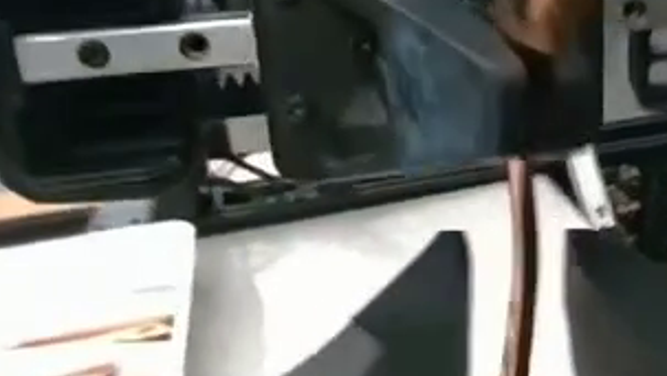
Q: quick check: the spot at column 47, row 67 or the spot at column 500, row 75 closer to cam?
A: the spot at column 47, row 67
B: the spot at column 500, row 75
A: B: the spot at column 500, row 75
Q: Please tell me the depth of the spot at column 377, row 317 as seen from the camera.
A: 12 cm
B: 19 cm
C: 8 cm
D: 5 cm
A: C: 8 cm
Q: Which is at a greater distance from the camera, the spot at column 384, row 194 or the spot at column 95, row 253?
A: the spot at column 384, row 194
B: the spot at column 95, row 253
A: A: the spot at column 384, row 194
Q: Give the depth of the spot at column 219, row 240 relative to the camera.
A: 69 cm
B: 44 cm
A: A: 69 cm
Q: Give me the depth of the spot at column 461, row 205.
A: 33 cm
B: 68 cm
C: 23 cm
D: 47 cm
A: B: 68 cm
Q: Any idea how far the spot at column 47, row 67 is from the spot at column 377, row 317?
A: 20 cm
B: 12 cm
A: B: 12 cm
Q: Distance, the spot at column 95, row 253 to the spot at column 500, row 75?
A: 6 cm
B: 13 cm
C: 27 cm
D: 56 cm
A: D: 56 cm
